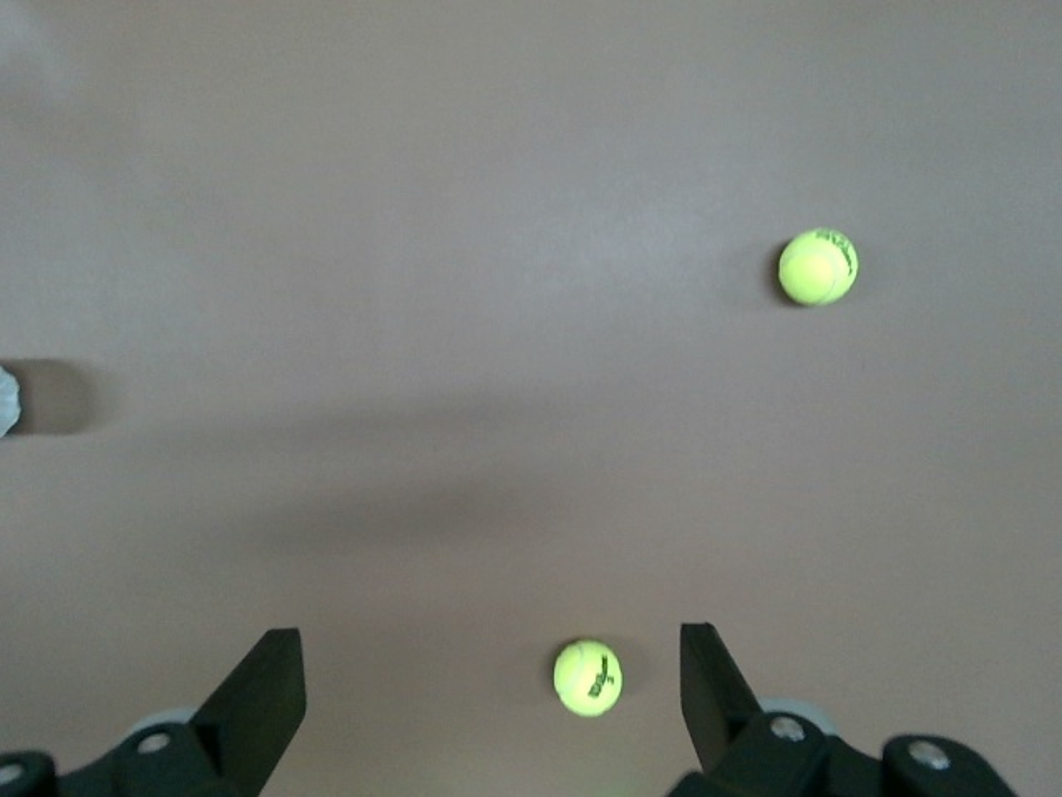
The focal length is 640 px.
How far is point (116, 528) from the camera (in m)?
0.658
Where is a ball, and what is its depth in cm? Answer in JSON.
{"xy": [588, 676], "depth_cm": 62.1}
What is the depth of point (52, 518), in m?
0.655
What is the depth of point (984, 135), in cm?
59.6
